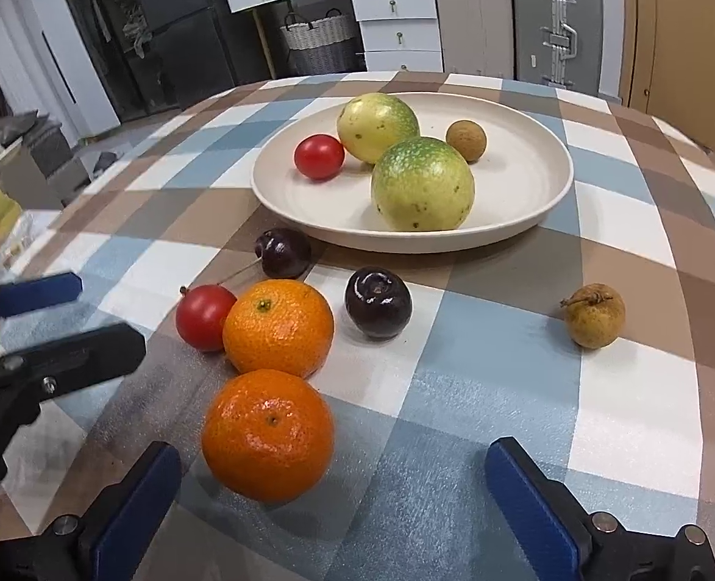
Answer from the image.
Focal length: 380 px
Given 400 centimetres, is the point at (x=306, y=58) nearer the camera than that? Yes or no?

Yes.

I'm wondering how far the point at (x=306, y=58) is from the cherry tomato at (x=318, y=156). A rough figure will do.

168 centimetres.

How far apart are the cream plate at (x=551, y=178) and the checked tablecloth at (x=618, y=409) in real space, point to point? A rough figure will do.

14 centimetres.

If you measured from the camera, how much farther would the cream plate at (x=551, y=178) be than the point at (x=629, y=438)? A rough figure will do.

9 centimetres.

